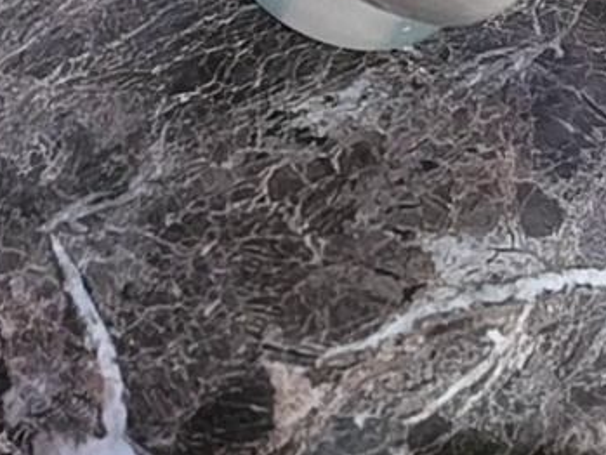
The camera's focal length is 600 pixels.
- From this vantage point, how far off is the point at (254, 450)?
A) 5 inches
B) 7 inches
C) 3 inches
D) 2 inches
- A
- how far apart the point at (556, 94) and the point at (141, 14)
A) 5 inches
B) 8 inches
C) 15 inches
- A
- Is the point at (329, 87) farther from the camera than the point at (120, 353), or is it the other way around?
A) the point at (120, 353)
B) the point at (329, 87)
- B
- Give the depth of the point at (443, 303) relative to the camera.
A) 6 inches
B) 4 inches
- A
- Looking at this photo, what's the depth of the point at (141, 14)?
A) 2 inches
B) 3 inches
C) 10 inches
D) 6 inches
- D
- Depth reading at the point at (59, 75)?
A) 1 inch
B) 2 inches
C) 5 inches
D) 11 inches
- C
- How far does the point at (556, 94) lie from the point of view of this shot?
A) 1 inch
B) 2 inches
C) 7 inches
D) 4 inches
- C
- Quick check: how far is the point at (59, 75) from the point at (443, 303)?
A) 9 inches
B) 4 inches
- B
